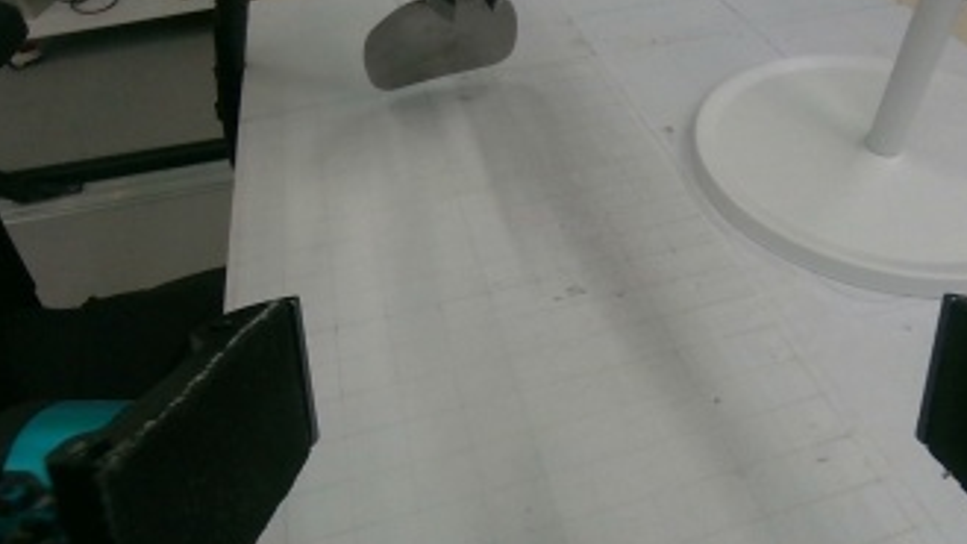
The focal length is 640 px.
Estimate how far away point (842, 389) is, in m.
0.262
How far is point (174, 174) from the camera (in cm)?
141.9
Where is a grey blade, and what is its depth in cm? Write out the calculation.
Location: (424, 48)
Edge pixels: (366, 55), (514, 17)
Size in pixels = √((514 - 366)² + (55 - 17)²) = 153 px
True size ≈ 9.0 cm
Distance from the camera = focal length · true size / size in pixels = 640 · 9.0 / 153 = 37.6 cm
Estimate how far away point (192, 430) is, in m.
0.068
